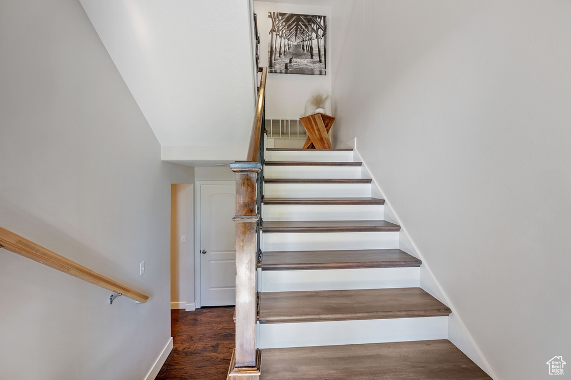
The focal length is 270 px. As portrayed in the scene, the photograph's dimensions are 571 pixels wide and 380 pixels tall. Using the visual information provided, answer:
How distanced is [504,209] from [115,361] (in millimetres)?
2571

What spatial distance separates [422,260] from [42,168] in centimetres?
216

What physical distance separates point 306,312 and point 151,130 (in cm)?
224

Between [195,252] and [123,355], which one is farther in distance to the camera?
[195,252]

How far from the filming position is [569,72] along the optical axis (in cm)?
80

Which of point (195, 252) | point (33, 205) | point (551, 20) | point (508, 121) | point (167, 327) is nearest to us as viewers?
point (551, 20)

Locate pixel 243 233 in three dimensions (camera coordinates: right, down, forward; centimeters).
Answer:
(-17, 17, 106)

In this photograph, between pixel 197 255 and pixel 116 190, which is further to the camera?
pixel 197 255

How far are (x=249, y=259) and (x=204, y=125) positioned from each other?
1909 millimetres

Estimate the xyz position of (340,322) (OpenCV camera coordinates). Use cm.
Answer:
(28, 66, 132)

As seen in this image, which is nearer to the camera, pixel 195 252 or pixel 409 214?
pixel 409 214

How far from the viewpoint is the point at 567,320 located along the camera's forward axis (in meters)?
0.83

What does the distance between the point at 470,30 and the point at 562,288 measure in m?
1.08

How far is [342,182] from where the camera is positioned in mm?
2354

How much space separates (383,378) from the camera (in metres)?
1.09

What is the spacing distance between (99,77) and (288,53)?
2999 mm

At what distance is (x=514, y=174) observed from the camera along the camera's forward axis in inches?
38.9

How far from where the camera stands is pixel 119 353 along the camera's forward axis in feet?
6.56

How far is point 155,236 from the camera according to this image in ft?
9.04

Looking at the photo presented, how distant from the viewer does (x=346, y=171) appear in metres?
2.62

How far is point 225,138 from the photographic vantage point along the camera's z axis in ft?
9.11

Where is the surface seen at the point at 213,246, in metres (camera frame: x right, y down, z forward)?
(-1.18, 0.92, 4.34)

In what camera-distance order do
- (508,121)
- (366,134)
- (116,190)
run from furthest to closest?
(366,134)
(116,190)
(508,121)
